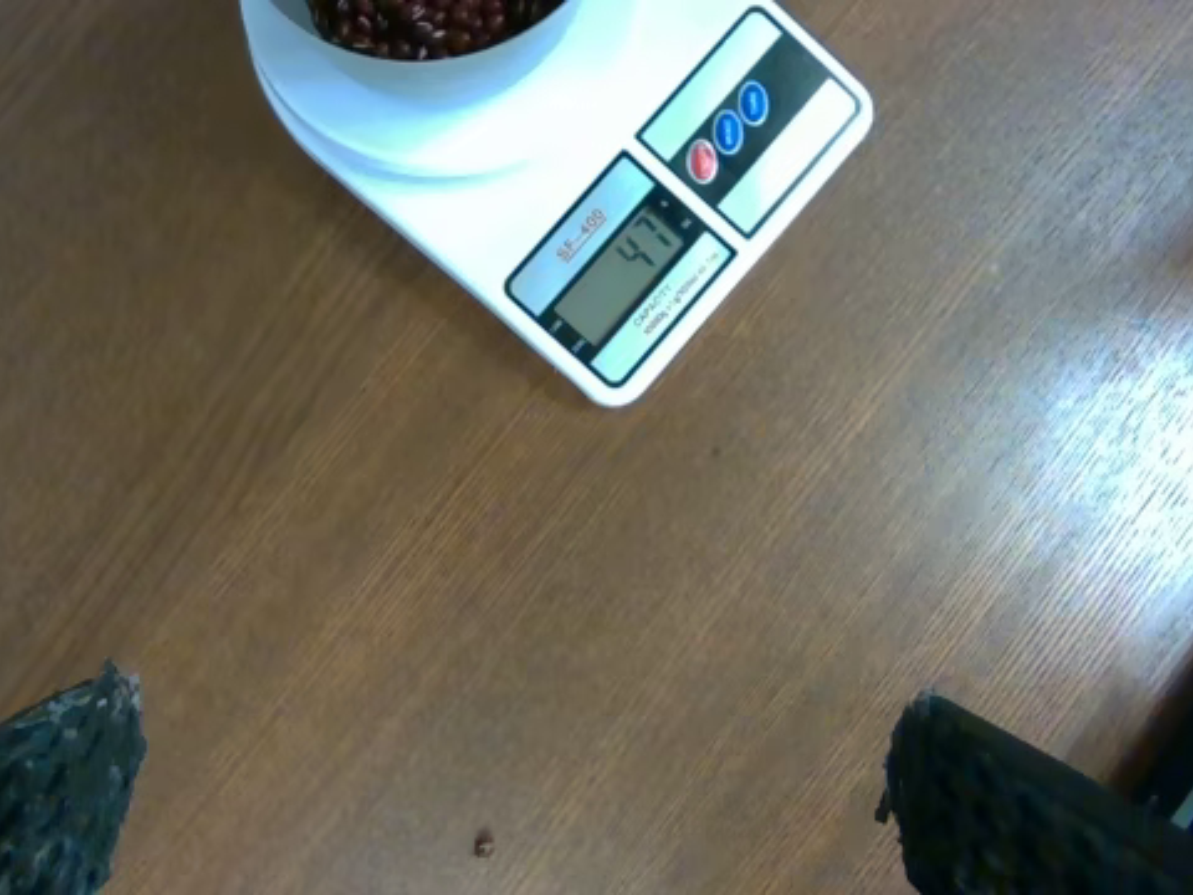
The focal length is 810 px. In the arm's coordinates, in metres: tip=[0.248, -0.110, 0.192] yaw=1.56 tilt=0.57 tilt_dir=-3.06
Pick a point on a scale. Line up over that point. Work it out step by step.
Scale: pixel (595, 165)
Going straight down, the gripper lands at: (556, 601)
Gap right in the image: about 0.013 m
Gap up in the image: about 0.156 m
Image right, in the arm's axes = (cos(yaw), sin(yaw)) = (cos(1.56), sin(1.56)) = (0.011, 1.000)
Image up, in the arm's axes = (-sin(yaw), cos(yaw)) = (-1.000, 0.011)
Move = gap right * image right + gap up * image up = 0.013 * (0.011, 1.000) + 0.156 * (-1.000, 0.011) = (-0.156, 0.015) m
Goal = tip + move = (0.248, -0.110) + (-0.156, 0.015) = (0.092, -0.095) m
Distance to move = sqrt((-0.156)^2 + 0.015^2) = 0.157 m
Lined up before moving (within 0.02 m)? 0.157 >= 0.02, so no
